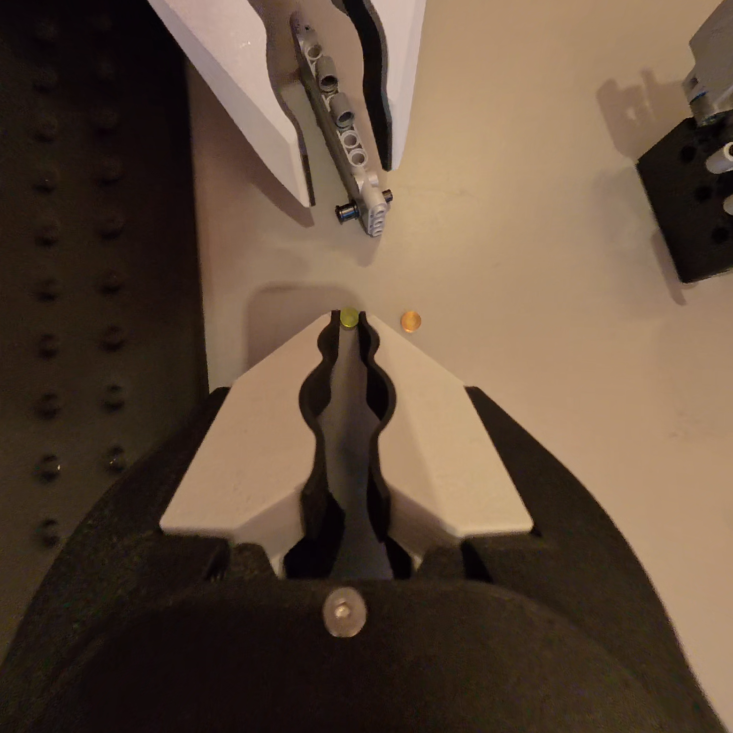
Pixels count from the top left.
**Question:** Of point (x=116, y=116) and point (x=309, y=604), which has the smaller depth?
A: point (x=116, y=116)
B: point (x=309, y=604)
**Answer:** B: point (x=309, y=604)

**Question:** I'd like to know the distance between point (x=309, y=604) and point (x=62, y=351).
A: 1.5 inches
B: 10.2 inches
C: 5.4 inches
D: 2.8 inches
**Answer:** C: 5.4 inches

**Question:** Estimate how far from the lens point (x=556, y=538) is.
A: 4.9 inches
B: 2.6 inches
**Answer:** B: 2.6 inches

